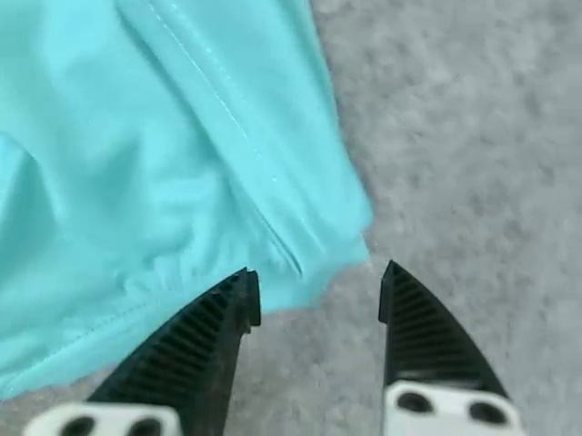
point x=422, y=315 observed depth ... 10.3 cm
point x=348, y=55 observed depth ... 15.1 cm
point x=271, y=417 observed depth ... 22.9 cm
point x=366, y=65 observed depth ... 15.3 cm
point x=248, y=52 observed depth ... 14.3 cm
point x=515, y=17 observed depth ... 15.4 cm
